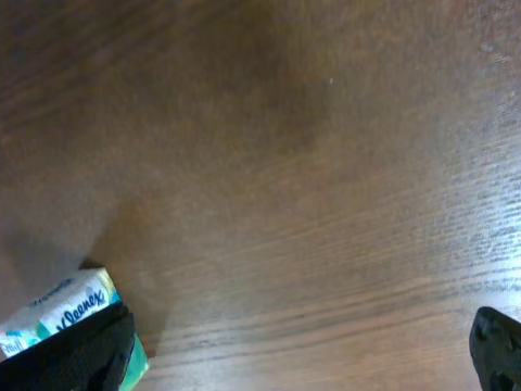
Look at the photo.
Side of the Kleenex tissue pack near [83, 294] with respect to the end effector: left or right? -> left
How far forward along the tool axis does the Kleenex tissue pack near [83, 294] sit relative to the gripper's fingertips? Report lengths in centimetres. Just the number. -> 7.4
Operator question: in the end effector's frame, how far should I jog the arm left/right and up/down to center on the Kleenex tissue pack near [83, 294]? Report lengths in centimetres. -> left: 11.6, then down: 5.5
